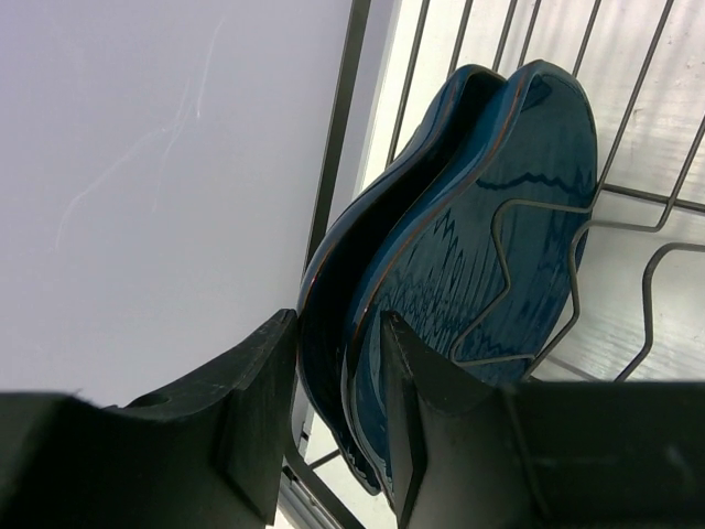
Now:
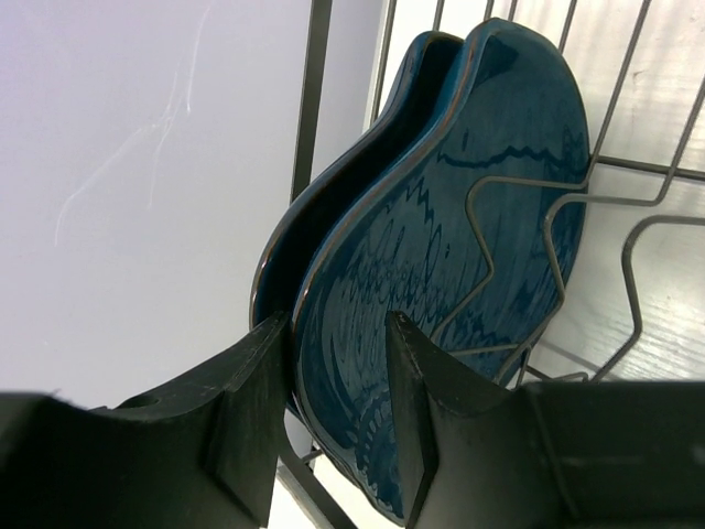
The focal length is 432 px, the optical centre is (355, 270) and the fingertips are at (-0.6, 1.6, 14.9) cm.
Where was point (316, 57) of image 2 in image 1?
[348, 78]
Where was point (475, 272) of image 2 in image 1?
[492, 288]
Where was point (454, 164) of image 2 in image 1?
[481, 186]
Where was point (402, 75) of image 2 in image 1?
[441, 103]
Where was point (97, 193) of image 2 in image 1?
[101, 196]
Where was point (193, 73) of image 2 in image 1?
[205, 80]
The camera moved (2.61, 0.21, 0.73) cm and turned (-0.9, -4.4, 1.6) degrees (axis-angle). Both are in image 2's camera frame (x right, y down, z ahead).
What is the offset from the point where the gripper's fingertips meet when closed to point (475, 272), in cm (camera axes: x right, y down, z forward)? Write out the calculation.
In image 1: (492, 288)
Lens distortion: small
Corrected for the turn = (492, 288) rotated by (0.9, 4.4, -1.6) degrees = (530, 277)
Disparity in x = 530 − 475 = 55 px
Pixels from centre = 530 − 355 = 175 px
Depth = (focal length × move right − pixels from centre × move ahead) / disparity = (432 × 2.61 − 175 × 0.73) / 55 = (1127.52 − 127.75) / 55 = 999.77 / 55 = 18.2 cm
Right of the camera = (x − centre x) × depth / focal length = (475 − 355) × 18.2 / 432 = 5.1 cm
Down from the camera = (y − centre y) × depth / focal length = (272 − 270) × 18.2 / 432 = 0.1 cm
Offset = (right, down, depth) − fingertips = (5.1, 0.1, 18.2) − (-0.6, 1.6, 14.9) = (5.7, -1.5, 3.3) cm
Would the fingertips close on that exact spot? no
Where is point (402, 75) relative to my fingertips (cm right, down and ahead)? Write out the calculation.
In image 1: (441, 103)
Lens distortion: small
Corrected for the turn = (441, 103) rotated by (0.9, 4.4, -1.6) degrees = (472, 89)
Disparity in x = 472 − 402 = 70 px
Pixels from centre = 472 − 355 = 117 px
Depth = (focal length × move right − pixels from centre × move ahead) / disparity = (432 × 2.61 − 117 × 0.73) / 70 = (1127.52 − 85.41) / 70 = 1042.11 / 70 = 14.9 cm
Right of the camera = (x − centre x) × depth / focal length = (402 − 355) × 14.9 / 432 = 1.6 cm
Down from the camera = (y − centre y) × depth / focal length = (75 − 270) × 14.9 / 432 = -6.7 cm
Offset = (right, down, depth) − fingertips = (1.6, -6.7, 14.9) − (-0.6, 1.6, 14.9) = (2.2, -8.3, 0.0) cm
Would the fingertips close on that exact spot? no
